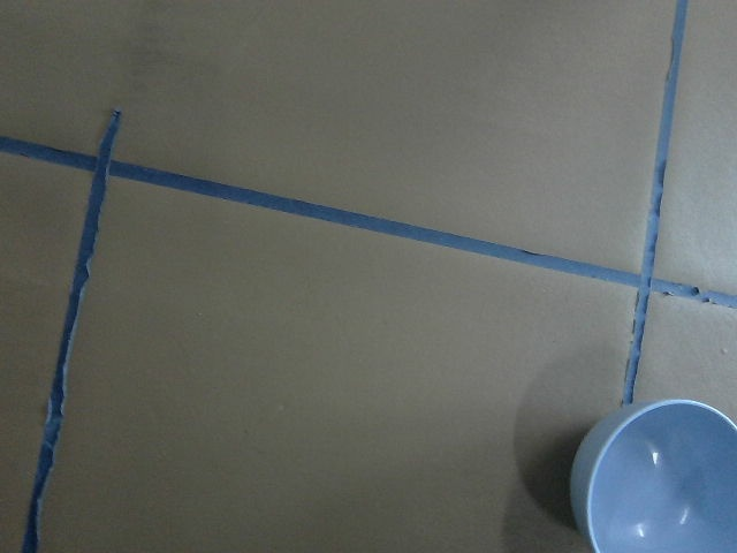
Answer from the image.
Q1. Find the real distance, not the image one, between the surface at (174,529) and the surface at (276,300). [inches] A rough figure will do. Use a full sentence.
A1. The surface at (276,300) lies at a distance from the surface at (174,529) of about 6 inches.

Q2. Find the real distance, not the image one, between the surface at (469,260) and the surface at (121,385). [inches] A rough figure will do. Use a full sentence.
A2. The surface at (121,385) lies at a distance from the surface at (469,260) of about 10 inches.

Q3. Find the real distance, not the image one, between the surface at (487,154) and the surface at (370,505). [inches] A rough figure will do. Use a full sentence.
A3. The surface at (370,505) lies at a distance from the surface at (487,154) of about 10 inches.

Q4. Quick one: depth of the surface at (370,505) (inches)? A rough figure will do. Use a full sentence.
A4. The surface at (370,505) appears at a camera distance of 15 inches.

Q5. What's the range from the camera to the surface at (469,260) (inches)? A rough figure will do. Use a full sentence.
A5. The distance between the camera and the surface at (469,260) comes out to 15 inches.

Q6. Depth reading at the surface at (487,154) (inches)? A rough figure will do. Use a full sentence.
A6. From the viewpoint of this photo, the surface at (487,154) is 16 inches away.

